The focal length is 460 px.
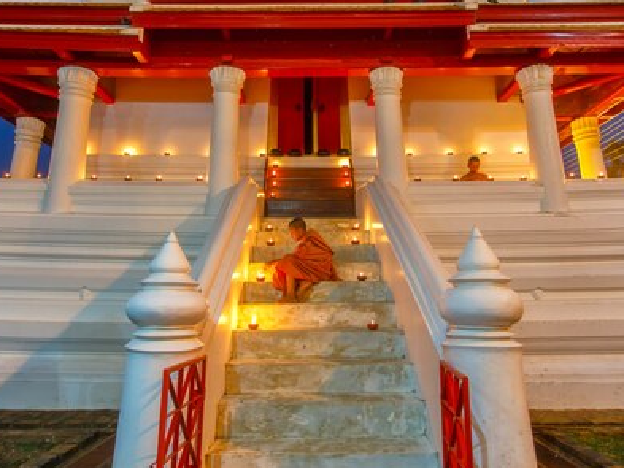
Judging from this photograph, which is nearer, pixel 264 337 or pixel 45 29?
pixel 264 337

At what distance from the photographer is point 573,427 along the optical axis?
381 centimetres

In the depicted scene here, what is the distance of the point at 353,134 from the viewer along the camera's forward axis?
8072mm

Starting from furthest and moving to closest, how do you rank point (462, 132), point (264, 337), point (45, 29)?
point (462, 132) > point (45, 29) > point (264, 337)

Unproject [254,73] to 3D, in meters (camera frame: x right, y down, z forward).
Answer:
(-0.79, -2.22, 6.25)

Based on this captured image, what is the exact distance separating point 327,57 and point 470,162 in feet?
8.93

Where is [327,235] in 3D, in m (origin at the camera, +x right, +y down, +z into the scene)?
(0.19, 0.00, 5.52)

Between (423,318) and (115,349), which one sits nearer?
(423,318)

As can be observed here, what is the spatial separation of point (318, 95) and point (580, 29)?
15.2ft

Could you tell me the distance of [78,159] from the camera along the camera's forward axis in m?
5.87

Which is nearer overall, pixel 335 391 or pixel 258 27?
pixel 335 391

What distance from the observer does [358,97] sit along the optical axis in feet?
27.0

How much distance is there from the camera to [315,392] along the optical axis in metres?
3.23

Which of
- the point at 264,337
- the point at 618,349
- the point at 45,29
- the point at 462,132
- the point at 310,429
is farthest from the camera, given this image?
the point at 462,132

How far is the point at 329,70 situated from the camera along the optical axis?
6.19 m

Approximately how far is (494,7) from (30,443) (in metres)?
7.84

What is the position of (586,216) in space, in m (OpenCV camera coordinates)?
(3.24, -0.22, 5.40)

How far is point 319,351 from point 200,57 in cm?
444

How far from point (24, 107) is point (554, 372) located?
900 cm

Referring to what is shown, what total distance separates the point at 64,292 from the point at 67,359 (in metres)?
0.81

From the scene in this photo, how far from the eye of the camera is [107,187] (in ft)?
18.8

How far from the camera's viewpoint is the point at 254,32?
6.03m

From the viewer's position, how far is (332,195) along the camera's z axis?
23.5 feet
